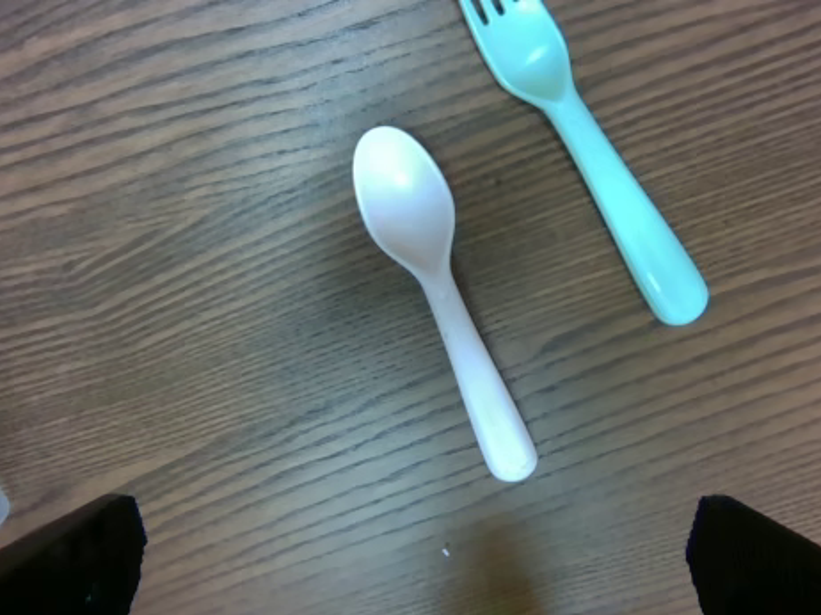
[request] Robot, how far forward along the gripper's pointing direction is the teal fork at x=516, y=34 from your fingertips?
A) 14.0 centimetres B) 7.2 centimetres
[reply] A
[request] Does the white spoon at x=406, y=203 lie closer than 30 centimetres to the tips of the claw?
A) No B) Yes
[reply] B
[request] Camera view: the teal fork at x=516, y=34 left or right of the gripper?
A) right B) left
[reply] A
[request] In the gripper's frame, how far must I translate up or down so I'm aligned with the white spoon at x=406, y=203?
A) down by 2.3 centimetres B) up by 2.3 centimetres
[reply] B
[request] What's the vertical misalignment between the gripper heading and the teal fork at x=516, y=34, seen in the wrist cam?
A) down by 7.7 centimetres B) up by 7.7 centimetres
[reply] B
